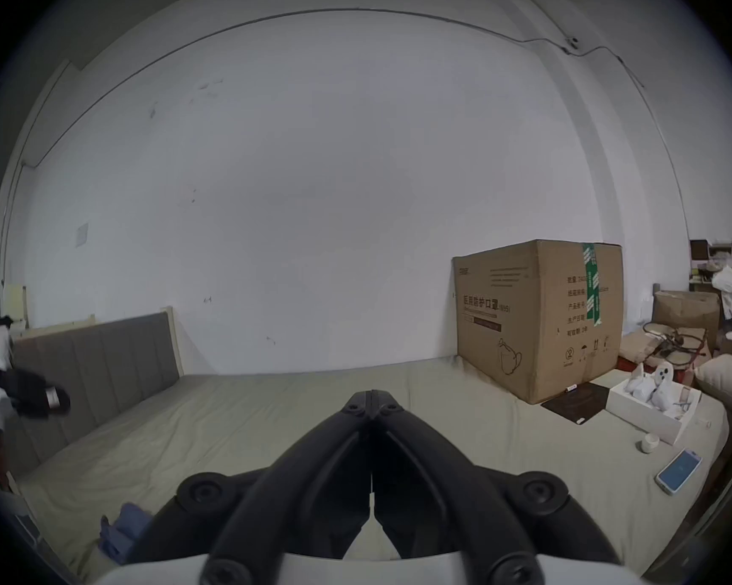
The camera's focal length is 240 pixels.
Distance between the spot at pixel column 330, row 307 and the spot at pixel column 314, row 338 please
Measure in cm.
17.2 centimeters
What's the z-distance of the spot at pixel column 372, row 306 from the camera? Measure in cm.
114.4 centimeters
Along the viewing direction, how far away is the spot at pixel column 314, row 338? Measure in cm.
112.4 centimeters
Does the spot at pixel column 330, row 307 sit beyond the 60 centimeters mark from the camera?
Yes
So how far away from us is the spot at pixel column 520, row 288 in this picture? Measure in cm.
65.9 centimeters
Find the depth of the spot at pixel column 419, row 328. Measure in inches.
46.0 inches
